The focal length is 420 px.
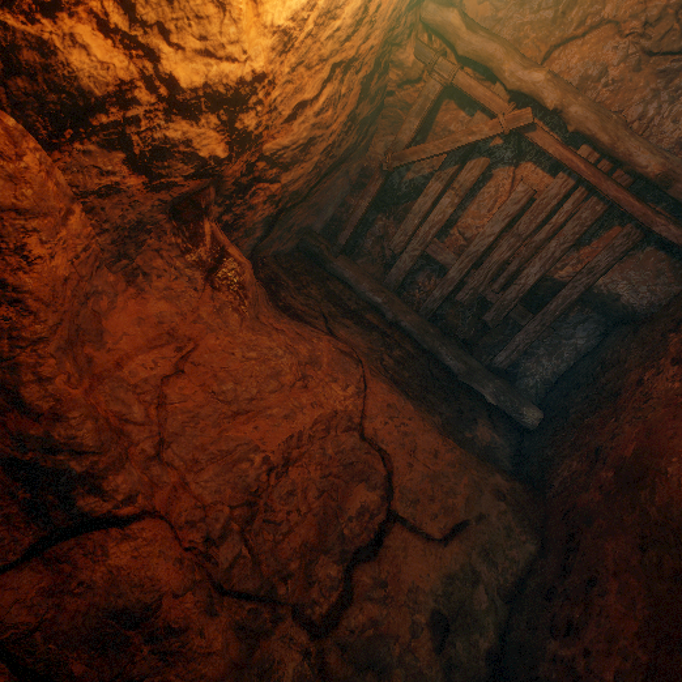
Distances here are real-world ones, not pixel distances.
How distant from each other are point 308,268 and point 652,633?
554 cm

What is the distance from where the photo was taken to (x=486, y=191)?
18.4 feet

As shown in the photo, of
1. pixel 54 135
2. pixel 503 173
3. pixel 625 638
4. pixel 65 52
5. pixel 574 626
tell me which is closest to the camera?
pixel 65 52

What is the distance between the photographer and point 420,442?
4.65m

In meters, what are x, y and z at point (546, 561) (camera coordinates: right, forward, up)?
(1.87, 3.81, -1.97)

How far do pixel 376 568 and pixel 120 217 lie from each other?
3.61 m

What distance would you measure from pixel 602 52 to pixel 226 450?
237 inches

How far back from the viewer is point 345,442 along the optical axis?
14.0 feet

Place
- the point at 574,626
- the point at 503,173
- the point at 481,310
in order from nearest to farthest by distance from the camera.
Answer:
the point at 574,626 < the point at 503,173 < the point at 481,310

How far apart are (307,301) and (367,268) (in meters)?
1.43

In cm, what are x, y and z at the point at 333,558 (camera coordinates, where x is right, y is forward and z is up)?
(-5, 362, -179)

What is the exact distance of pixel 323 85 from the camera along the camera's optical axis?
417 centimetres

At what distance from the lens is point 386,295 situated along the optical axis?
6346 millimetres

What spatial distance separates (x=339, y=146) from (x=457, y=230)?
2.08 m

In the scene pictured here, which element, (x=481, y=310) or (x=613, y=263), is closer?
(x=613, y=263)

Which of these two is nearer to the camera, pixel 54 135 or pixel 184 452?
pixel 54 135

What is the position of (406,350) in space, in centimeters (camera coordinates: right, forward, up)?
(102, 632, -13)

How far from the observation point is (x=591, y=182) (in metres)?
4.60

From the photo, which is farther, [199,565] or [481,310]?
[481,310]

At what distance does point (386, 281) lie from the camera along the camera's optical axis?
6512mm

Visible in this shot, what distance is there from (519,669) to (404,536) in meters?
1.25

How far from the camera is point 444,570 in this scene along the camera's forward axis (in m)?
3.89

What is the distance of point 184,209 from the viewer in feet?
12.8
